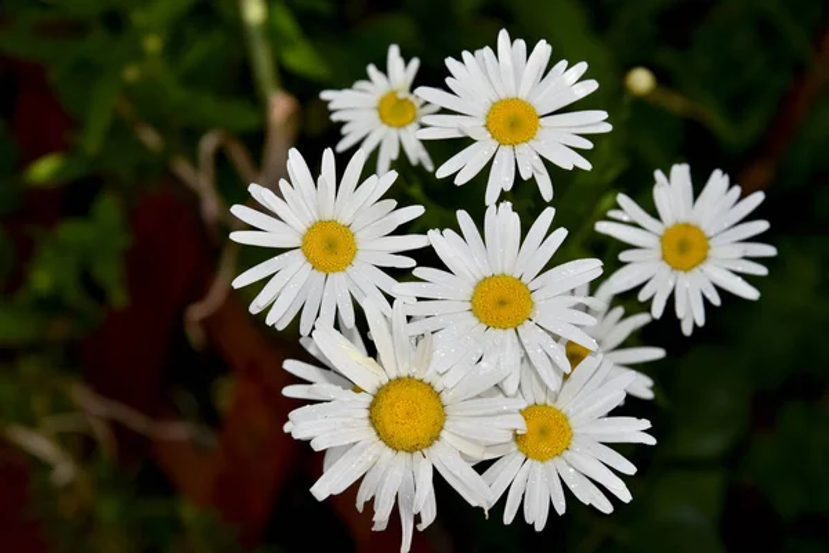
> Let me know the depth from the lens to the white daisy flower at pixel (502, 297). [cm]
Roughly 24.8cm.
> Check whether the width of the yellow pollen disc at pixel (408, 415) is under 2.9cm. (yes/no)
yes
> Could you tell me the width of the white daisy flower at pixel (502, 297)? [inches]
Around 1.4in, I'd say.
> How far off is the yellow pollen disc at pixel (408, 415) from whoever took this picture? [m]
Maybe 0.245m.
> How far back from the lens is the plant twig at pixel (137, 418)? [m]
I'd say 0.397m.
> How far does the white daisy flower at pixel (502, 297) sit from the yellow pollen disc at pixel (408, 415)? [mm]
That's roughly 26mm.
